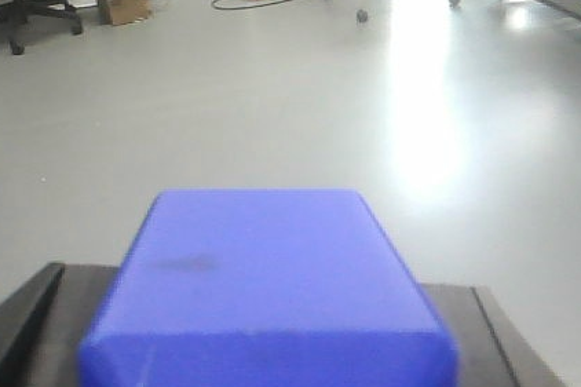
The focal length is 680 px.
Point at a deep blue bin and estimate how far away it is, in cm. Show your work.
Location: (269, 358)
Edges: (80, 363), (456, 363)
Size in pixels = 456 − 80 = 376 px
True size ≈ 4.1 cm
Distance = focal length × true size ÷ size in pixels = 680 × 4.1 ÷ 376 = 7.4 cm
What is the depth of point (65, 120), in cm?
261.0
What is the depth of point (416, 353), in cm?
7.4
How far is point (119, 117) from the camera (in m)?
2.580
